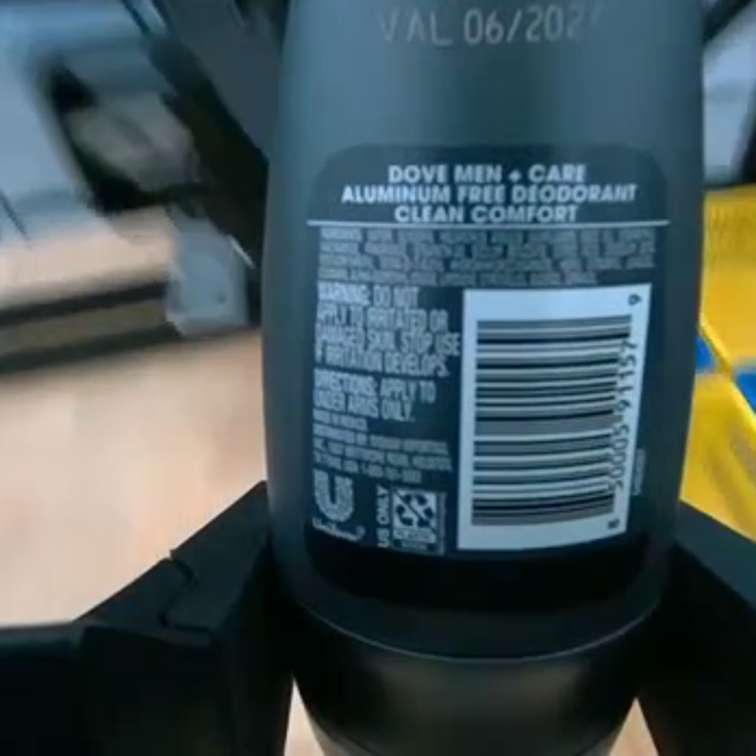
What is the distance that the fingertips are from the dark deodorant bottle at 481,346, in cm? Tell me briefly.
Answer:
The distance from the fingertips to the dark deodorant bottle at 481,346 is 5.0 cm.
